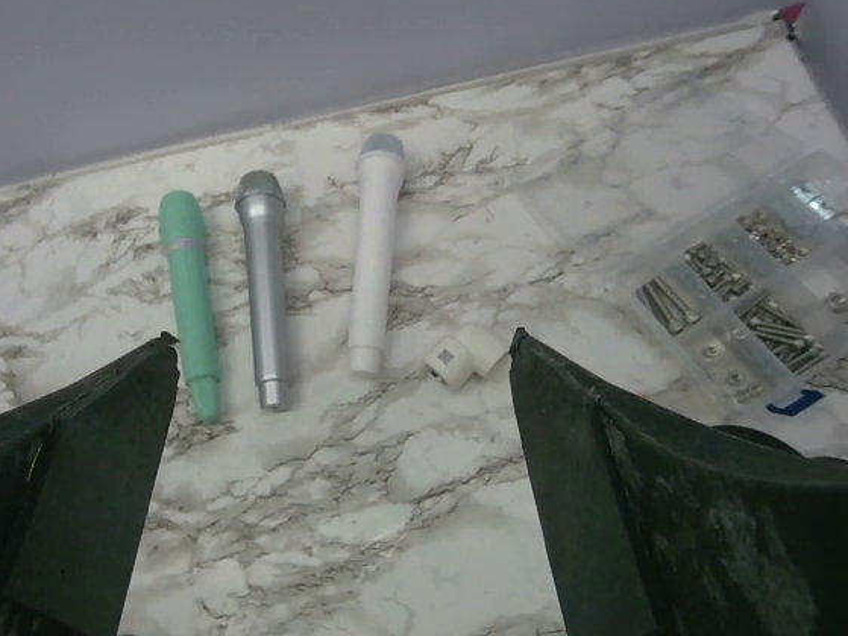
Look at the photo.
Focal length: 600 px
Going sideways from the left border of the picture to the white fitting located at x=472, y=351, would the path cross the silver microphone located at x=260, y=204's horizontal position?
yes
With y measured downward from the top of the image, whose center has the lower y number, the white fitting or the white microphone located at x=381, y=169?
the white microphone
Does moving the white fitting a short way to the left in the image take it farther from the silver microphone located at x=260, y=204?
no
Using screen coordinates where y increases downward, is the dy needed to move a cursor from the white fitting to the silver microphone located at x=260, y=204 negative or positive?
negative
